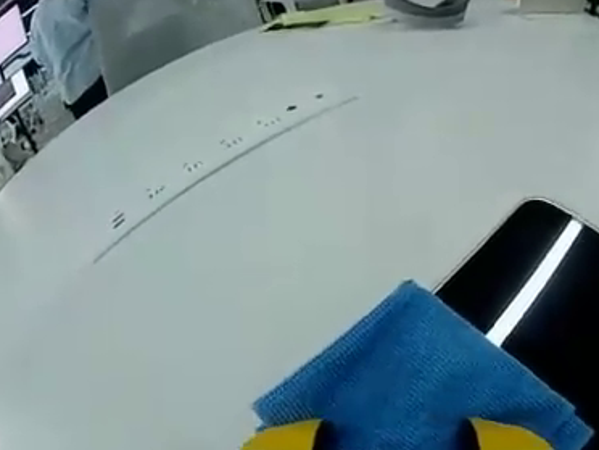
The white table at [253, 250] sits 211mm from the camera.
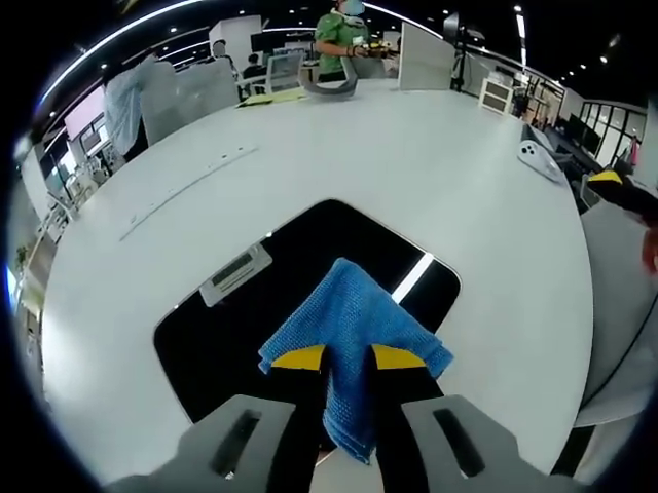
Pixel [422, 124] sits 416mm from the camera.
